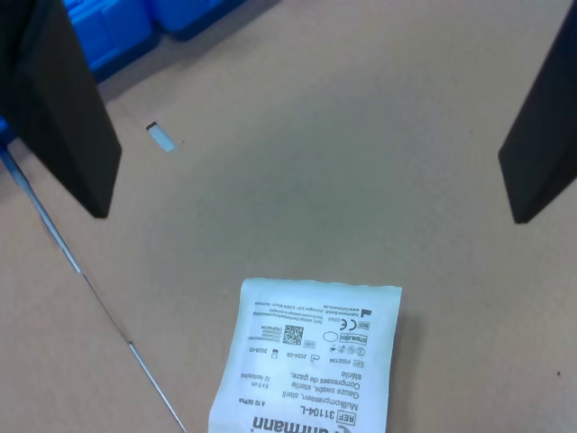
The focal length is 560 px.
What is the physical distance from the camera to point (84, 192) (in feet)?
0.337

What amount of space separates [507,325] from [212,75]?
0.234 metres

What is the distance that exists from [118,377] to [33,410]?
4.1cm

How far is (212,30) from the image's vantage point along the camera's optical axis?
388 mm

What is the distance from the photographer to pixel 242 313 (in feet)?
0.826

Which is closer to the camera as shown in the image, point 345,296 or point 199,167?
point 345,296

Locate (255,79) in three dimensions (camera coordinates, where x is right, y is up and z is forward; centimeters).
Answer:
(-2.2, 8.7, 35.9)

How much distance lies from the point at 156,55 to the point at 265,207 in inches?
5.87

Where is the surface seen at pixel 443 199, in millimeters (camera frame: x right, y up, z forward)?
(81, 8, 298)

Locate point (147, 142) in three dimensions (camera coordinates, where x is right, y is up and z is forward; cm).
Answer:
(-8.8, 4.4, 34.2)

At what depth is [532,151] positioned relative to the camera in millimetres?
106

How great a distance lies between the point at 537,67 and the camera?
339mm

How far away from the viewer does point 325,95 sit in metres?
0.346

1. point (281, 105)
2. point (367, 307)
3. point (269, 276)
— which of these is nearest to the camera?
point (367, 307)

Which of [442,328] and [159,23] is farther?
[159,23]

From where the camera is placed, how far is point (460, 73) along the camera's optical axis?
0.343 meters

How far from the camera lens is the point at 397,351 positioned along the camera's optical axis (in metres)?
0.259

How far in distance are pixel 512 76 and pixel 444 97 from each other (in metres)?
0.043

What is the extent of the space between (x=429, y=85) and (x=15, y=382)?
279mm

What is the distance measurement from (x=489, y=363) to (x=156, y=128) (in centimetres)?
23.1

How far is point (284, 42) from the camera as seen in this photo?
0.374m

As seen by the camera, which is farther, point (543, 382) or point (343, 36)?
point (343, 36)

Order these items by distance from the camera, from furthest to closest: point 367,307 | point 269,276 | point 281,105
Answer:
point 281,105
point 269,276
point 367,307
